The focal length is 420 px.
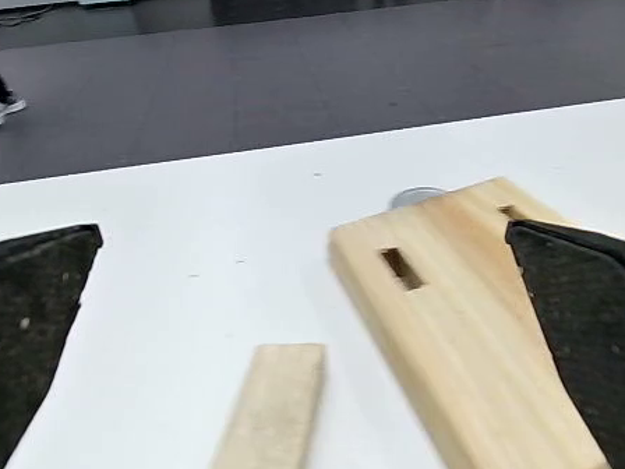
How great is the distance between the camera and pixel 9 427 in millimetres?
72

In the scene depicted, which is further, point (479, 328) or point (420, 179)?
point (420, 179)

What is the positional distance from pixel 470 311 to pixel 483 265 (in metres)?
0.041

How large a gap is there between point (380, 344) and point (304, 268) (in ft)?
0.299

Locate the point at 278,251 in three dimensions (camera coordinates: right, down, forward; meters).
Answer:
(-0.027, 0.013, 0.333)

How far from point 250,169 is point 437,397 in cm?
30.8

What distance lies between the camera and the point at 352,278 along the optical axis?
272 mm

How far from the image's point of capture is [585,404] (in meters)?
0.072

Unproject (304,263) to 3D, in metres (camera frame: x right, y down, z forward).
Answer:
(-0.006, 0.021, 0.319)

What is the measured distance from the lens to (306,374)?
0.748 ft

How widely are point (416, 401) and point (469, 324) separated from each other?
4.9cm

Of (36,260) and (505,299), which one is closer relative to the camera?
(36,260)

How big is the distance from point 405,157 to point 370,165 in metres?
0.040

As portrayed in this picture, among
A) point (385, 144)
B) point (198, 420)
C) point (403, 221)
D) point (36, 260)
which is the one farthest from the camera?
point (385, 144)

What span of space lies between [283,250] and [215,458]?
0.544ft

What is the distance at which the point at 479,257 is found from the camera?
0.869 feet

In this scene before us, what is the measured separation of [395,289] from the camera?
0.249 m

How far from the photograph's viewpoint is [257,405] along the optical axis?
0.703ft

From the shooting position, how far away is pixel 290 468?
191mm

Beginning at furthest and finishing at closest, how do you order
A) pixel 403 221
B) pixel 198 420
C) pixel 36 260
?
pixel 403 221 → pixel 198 420 → pixel 36 260

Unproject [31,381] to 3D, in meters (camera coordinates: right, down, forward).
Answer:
(-0.050, 0.026, 0.078)

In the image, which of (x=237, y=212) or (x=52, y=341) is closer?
(x=52, y=341)

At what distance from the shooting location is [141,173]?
1.466ft
